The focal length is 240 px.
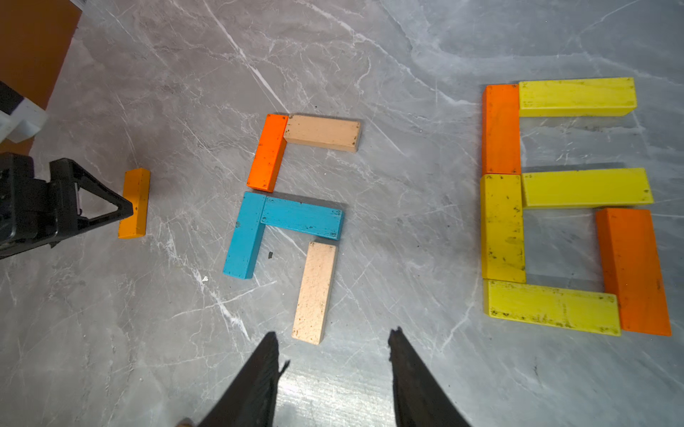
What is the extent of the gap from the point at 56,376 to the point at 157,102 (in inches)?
14.27

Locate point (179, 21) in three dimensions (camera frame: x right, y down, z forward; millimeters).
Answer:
(-257, -290, 397)

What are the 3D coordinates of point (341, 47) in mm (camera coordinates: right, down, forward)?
(9, -197, 313)

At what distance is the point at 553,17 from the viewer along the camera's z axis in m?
0.260

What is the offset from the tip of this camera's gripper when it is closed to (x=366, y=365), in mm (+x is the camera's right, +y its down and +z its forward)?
(30, 89, 132)

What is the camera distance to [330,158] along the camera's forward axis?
0.282 metres

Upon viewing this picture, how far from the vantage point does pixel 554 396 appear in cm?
19.3

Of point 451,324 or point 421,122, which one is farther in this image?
point 421,122

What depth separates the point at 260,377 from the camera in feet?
0.240

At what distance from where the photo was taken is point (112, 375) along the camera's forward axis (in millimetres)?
283

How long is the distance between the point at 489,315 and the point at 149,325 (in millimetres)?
365

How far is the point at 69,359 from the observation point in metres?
0.301

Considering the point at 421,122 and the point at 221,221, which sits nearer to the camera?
the point at 421,122

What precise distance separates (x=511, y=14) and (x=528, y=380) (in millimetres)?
348

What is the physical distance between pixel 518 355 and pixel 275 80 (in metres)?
0.385

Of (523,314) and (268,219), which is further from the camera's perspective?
(268,219)

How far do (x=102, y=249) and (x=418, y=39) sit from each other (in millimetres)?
487

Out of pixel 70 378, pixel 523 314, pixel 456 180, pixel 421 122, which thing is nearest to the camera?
pixel 523 314

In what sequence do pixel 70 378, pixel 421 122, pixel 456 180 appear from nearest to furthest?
pixel 456 180, pixel 421 122, pixel 70 378

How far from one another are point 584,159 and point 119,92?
623 mm

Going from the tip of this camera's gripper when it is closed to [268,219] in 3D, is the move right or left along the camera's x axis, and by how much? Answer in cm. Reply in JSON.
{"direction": "left", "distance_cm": 7.4}

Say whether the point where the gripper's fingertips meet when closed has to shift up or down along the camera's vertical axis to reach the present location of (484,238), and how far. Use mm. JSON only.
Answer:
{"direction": "up", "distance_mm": 25}

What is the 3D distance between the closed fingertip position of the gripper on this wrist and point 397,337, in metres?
0.024

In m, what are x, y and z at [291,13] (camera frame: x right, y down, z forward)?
(-0.061, -0.263, 0.345)

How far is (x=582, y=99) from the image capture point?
222 millimetres

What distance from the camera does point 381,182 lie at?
26.3 centimetres

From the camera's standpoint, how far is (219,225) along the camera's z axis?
29.5cm
